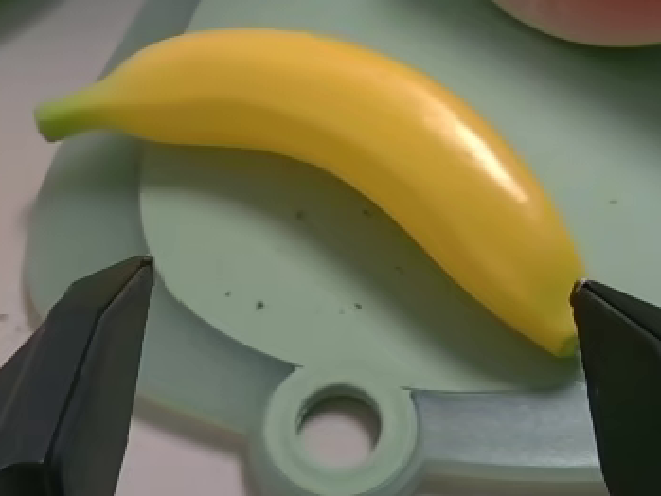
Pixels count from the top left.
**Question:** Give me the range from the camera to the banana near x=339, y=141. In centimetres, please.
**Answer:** 18.1 centimetres

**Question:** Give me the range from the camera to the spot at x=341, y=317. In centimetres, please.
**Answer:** 17.7 centimetres

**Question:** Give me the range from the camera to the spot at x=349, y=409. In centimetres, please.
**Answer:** 16.5 centimetres

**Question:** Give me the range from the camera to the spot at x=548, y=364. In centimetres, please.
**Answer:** 16.6 centimetres

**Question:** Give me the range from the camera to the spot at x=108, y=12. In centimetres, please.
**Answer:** 26.9 centimetres

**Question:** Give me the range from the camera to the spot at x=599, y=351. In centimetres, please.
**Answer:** 11.6 centimetres

